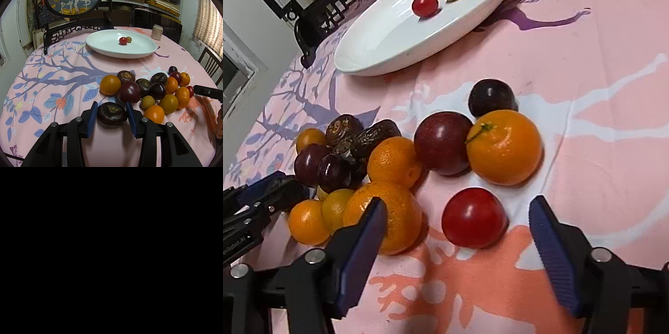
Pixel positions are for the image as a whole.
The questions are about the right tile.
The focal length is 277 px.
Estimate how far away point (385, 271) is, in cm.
15.3
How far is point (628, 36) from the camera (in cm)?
16.8
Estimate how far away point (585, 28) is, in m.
0.19
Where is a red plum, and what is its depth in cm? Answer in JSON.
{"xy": [473, 217], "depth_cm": 12.3}
